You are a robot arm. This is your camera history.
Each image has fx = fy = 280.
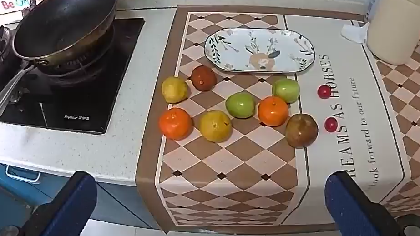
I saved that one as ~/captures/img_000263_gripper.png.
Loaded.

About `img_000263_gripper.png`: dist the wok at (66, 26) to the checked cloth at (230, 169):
605 mm
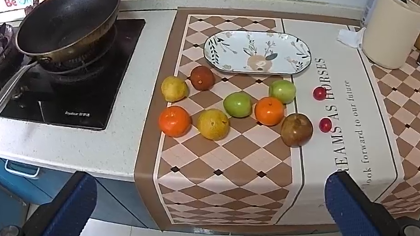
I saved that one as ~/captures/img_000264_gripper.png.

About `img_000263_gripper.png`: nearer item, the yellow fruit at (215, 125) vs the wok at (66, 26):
the yellow fruit
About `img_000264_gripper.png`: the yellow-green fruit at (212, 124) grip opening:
63 mm
